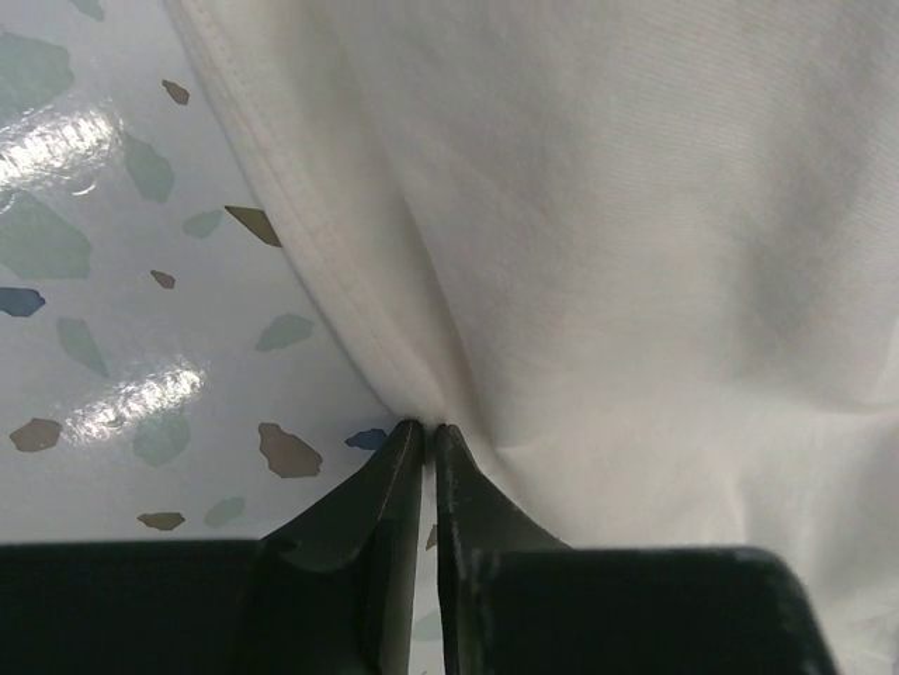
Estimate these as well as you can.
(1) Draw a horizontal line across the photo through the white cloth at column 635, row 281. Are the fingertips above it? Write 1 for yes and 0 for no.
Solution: 0
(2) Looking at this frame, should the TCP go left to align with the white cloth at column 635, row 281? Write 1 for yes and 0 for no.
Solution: 0
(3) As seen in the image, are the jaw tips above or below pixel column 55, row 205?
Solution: below
